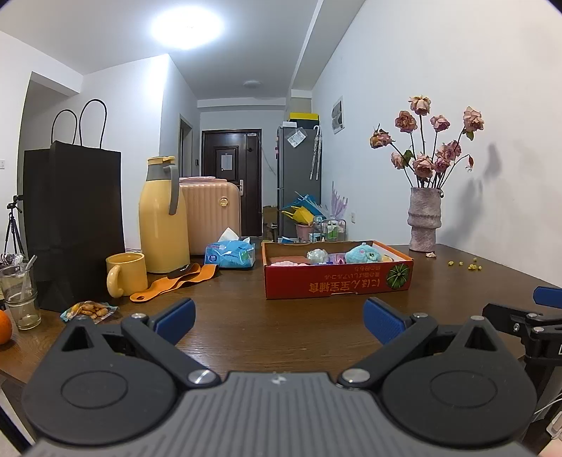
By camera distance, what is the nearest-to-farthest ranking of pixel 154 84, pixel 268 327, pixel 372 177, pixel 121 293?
1. pixel 268 327
2. pixel 121 293
3. pixel 372 177
4. pixel 154 84

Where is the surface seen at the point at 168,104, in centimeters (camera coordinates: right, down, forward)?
(-144.6, -160.9, 291.7)

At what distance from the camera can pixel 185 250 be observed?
0.708 metres

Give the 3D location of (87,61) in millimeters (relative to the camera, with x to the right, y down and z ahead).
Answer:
(-2473, -2159, 2157)

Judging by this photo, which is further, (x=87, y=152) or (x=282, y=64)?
(x=282, y=64)

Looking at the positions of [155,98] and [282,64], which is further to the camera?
[282,64]

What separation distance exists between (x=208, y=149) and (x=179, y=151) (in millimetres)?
1230

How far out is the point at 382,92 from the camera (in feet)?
5.106

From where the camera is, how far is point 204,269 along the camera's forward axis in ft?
2.202

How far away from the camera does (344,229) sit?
252.2 centimetres

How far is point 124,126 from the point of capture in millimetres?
2640

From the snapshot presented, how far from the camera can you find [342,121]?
246.8cm

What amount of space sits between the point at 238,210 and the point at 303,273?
39.2 cm

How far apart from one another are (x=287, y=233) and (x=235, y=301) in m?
3.055

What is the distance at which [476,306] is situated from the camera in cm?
42.0

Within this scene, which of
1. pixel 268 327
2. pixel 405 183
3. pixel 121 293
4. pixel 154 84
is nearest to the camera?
pixel 268 327

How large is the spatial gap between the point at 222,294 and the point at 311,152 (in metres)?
3.127

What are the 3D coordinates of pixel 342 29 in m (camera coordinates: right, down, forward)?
(0.603, -1.966, 2.010)

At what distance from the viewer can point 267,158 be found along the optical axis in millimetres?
5056

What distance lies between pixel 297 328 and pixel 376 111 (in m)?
1.765

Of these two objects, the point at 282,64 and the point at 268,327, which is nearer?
the point at 268,327

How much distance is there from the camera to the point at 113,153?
54.5 cm

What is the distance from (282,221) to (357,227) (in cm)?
147.5
